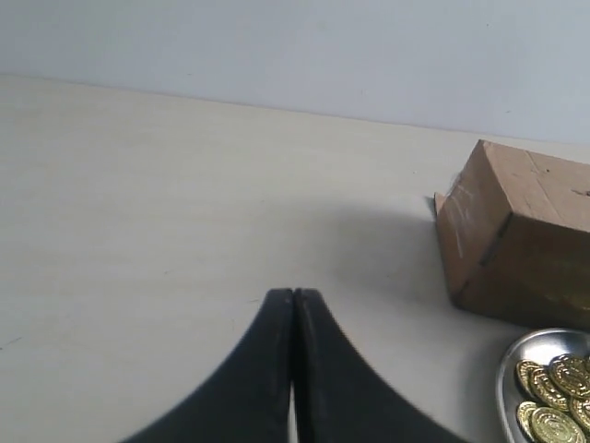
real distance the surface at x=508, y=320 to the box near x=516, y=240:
87mm
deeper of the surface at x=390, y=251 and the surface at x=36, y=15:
the surface at x=36, y=15
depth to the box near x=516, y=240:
345mm
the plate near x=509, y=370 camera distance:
334mm
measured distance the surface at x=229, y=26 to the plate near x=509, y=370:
506mm
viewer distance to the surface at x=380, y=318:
366mm
